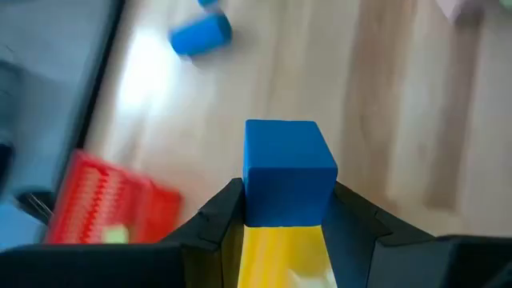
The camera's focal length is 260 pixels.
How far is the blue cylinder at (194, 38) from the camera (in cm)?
28.1
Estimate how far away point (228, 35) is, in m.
0.271
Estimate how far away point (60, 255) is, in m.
0.035
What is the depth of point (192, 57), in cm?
30.2
